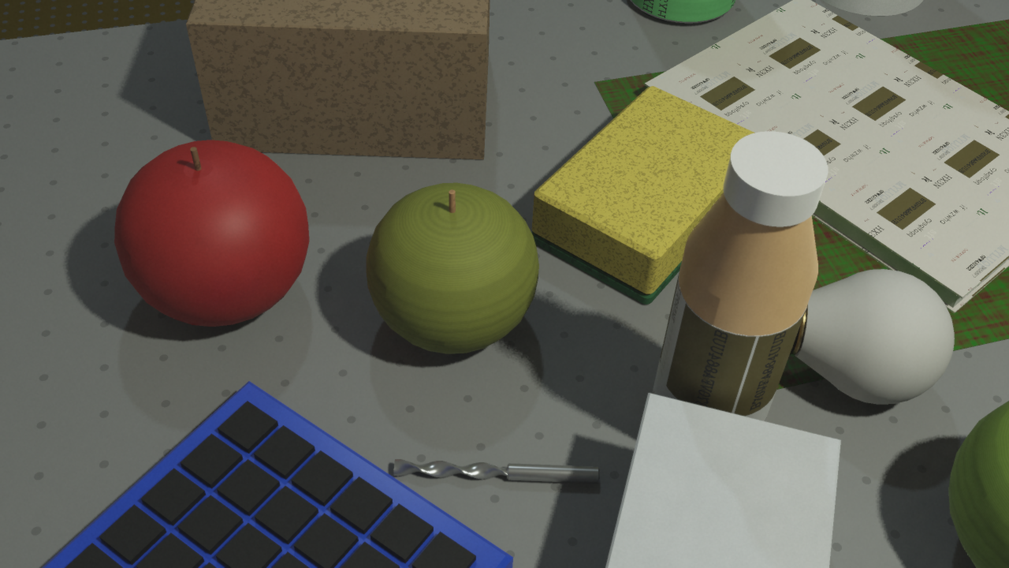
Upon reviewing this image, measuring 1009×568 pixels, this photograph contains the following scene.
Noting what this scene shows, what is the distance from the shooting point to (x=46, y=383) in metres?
0.443

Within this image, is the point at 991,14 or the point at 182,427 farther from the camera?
the point at 991,14

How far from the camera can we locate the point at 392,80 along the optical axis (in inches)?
19.91

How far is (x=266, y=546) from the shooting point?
1.241 ft

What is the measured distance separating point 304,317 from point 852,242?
0.844 feet

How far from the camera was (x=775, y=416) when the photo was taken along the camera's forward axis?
44.3 cm

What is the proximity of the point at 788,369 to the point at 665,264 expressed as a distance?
69 mm

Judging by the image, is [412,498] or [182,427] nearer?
[412,498]

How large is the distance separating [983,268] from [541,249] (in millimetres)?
200

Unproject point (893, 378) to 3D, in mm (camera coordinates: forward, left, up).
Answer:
(414, -150, -36)

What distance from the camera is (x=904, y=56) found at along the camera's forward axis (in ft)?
1.943

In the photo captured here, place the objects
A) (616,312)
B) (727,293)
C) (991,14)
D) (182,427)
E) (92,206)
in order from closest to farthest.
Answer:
(727,293), (182,427), (616,312), (92,206), (991,14)

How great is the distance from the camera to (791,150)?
33.8 cm

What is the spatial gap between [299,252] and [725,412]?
18.4 cm

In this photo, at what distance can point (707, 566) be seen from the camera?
1.128ft

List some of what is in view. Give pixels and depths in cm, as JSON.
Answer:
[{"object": "bottle", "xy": [746, 279], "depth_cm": 34.7}, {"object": "sponge", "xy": [637, 192], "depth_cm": 48.2}]

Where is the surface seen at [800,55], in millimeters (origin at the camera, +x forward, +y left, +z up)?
(590, -162, 125)

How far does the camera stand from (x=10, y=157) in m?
0.533
